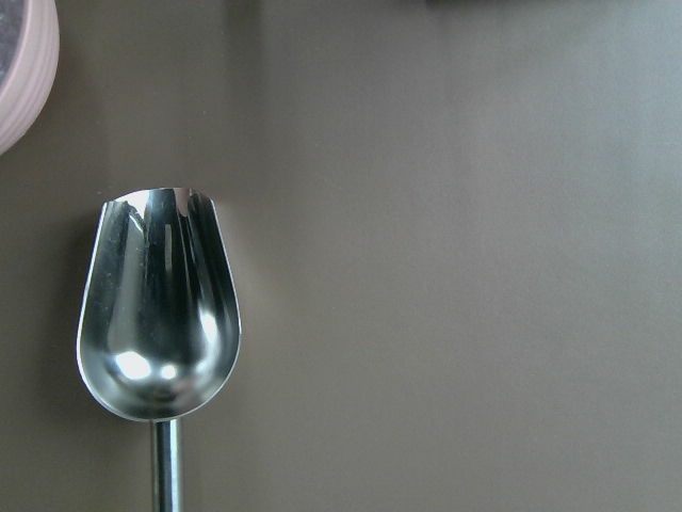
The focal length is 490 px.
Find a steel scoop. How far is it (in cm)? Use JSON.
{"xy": [159, 320], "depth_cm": 31.7}
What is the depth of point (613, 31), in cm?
36.8
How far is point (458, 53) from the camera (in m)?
0.359
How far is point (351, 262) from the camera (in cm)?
35.3
